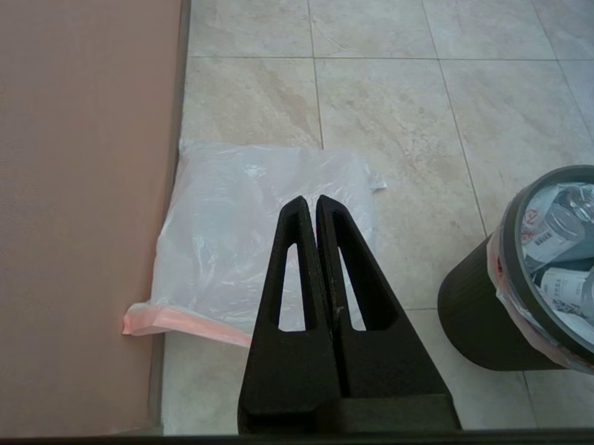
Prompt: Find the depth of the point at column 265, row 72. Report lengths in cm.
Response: 96.5 cm

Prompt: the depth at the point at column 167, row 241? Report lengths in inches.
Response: 22.2 in

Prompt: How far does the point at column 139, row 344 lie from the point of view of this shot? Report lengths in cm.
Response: 50.9 cm

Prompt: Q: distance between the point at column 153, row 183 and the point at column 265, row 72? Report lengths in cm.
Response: 48.7 cm

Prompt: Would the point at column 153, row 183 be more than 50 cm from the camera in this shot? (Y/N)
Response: Y

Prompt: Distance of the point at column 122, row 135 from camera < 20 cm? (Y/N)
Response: N

